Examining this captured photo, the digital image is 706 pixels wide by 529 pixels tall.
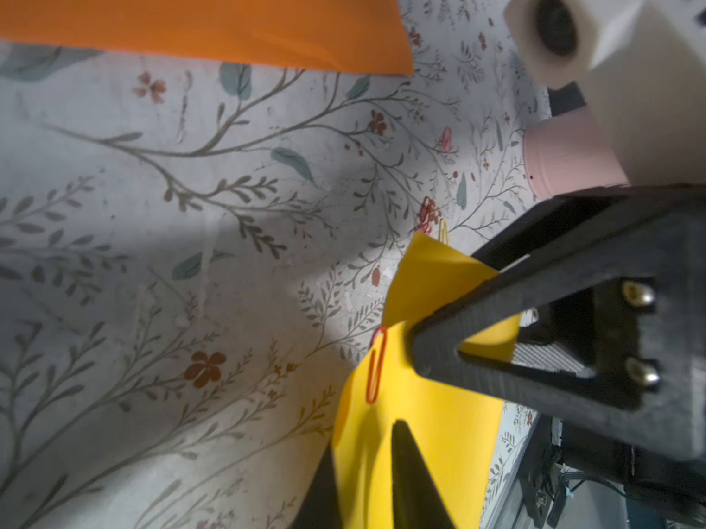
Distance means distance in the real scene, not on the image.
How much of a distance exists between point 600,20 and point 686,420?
104 mm

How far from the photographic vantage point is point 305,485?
0.153 meters

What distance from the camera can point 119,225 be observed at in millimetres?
112

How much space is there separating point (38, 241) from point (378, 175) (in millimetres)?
157

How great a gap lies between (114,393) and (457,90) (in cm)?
30.2

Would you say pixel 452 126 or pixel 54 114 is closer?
pixel 54 114

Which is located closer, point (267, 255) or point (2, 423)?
point (2, 423)

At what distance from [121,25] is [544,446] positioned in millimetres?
457

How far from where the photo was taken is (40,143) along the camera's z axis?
101 millimetres

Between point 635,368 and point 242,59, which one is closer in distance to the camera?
point 635,368

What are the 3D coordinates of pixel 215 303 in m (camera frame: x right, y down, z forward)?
(-0.056, 0.015, 0.131)

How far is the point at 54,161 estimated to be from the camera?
103 mm

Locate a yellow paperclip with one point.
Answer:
(443, 231)

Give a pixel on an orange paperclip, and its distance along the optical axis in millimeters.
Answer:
(376,365), 97 millimeters

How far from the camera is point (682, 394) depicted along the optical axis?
80mm

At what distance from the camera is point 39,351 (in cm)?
9.8

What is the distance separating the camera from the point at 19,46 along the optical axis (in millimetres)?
99

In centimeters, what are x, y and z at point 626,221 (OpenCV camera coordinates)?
(7.2, -1.1, 7.8)

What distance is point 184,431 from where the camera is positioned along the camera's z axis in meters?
0.122
